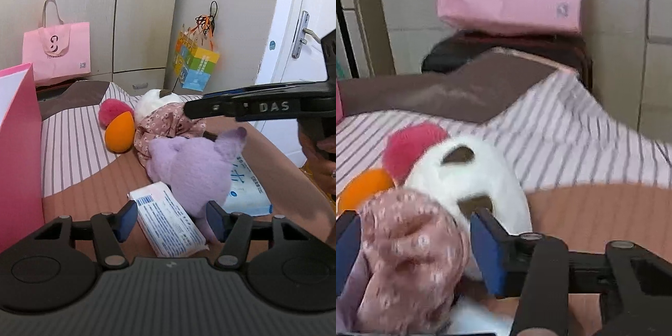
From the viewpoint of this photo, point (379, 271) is 6.9 inches away.
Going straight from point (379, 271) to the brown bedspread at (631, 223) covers 6.8 inches.
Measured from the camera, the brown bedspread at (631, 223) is 10.7 inches away.
